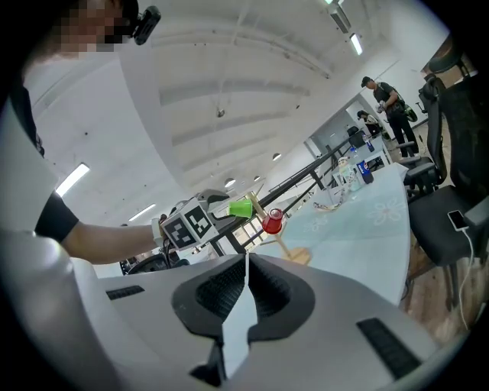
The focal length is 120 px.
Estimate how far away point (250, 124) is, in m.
4.283
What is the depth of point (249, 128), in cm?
449.9
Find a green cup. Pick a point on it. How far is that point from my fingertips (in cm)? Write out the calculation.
Where the fingertips would meet: pixel (240, 251), depth ≈ 10.7 cm
Green cup: pixel (238, 208), depth ≈ 39.9 cm
Ahead = object depth − fingertip depth = 39.9 − 10.7 = 29.2 cm
Right of the fingertips ≈ -2.5 cm
Down from the fingertips ≈ -1.5 cm
Distance = √(ahead² + right² + down²) = √(29.2² + (-2.5)² + (-1.5)²) = 29.3 cm
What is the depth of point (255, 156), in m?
7.161
